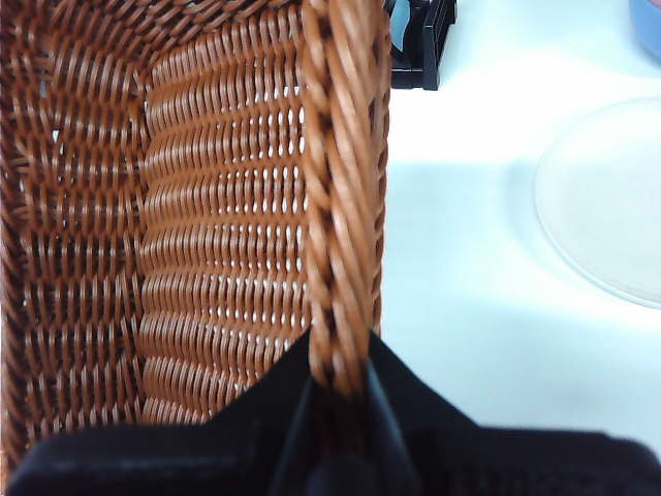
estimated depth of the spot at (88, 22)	23.3 cm
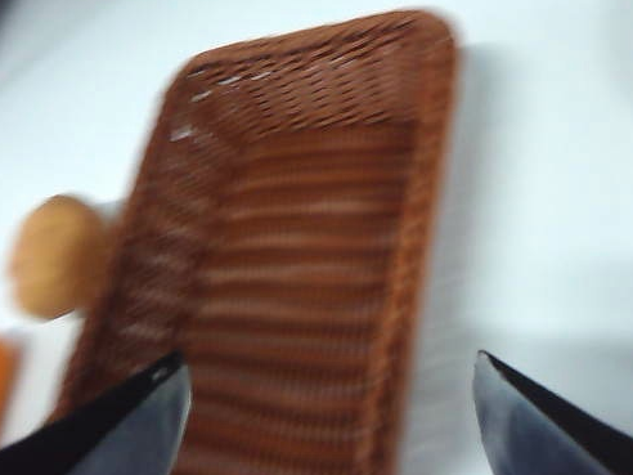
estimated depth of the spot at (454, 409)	29.0 cm
